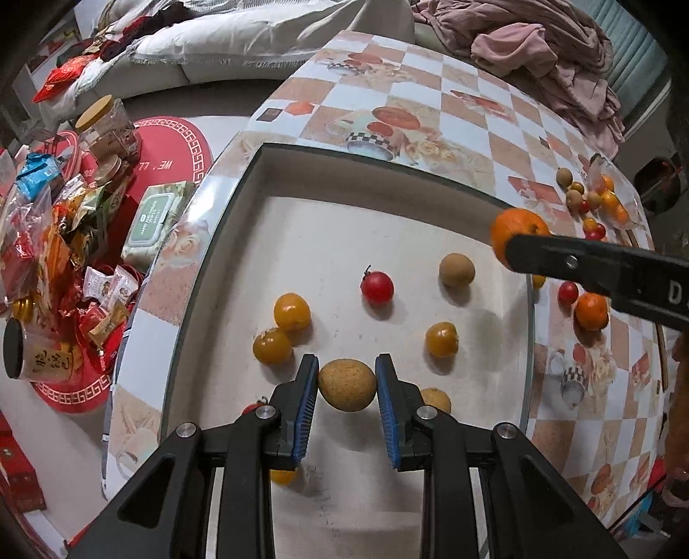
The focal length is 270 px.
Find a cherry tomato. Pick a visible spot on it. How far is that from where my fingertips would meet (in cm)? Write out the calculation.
Where the fingertips would meet: at (346, 362), depth ≈ 13.1 cm
Cherry tomato: at (377, 288), depth ≈ 15.5 cm
Forward = object depth - fingertip depth = 15.5 - 13.1 = 2.4 cm
Right of the fingertips ≈ 1.8 cm
Down from the fingertips ≈ -3.8 cm
Distance = √(forward² + right² + down²) = √(2.4² + 1.8² + (-3.8)²) = 4.8 cm
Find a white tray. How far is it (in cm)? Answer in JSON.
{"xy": [302, 215], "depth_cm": 18.4}
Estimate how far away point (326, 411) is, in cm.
14.5
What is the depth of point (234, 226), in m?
0.160
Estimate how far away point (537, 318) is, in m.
0.184
